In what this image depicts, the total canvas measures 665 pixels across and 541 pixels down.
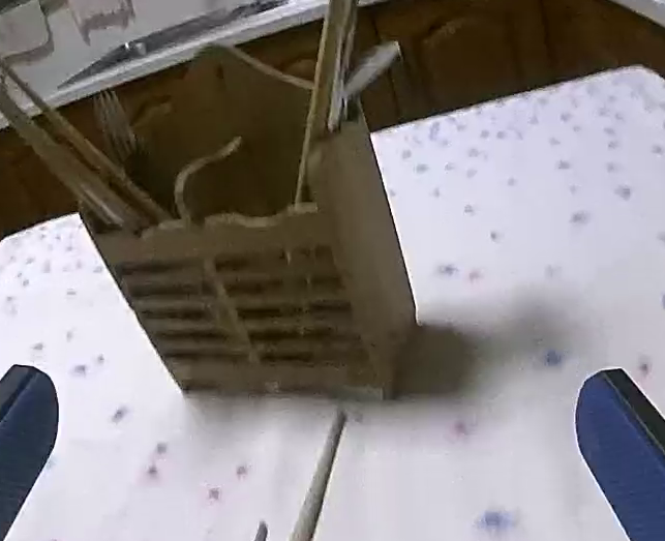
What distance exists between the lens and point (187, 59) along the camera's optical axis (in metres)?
1.328

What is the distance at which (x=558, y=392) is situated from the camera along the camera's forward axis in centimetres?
28.9

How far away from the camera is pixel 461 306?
37.1 centimetres

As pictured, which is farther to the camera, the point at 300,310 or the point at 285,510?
the point at 300,310

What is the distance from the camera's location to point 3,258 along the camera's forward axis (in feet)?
2.206

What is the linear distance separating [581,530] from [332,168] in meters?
0.185

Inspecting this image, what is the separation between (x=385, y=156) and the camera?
23.28 inches

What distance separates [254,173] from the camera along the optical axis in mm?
333

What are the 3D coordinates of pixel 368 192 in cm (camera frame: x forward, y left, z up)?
(30.6, -1.8, 3.7)

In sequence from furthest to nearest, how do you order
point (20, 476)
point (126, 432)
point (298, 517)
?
point (126, 432)
point (298, 517)
point (20, 476)

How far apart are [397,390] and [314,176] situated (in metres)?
0.128

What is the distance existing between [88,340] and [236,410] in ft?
0.579

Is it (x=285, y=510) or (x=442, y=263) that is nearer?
(x=285, y=510)

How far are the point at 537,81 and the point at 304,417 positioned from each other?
3.825ft

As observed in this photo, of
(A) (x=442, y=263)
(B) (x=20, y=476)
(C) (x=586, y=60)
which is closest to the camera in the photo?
(B) (x=20, y=476)

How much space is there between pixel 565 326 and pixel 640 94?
31.5 centimetres

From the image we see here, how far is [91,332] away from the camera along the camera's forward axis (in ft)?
1.558

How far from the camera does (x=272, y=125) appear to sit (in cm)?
32.4

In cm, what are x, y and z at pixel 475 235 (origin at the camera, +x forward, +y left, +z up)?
(42.9, -9.8, 2.3)

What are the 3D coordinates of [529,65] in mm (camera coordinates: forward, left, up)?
(1273, -427, 430)

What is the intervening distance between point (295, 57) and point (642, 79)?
89.3 cm

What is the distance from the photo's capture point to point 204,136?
34.0 cm

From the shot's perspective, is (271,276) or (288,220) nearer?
(288,220)
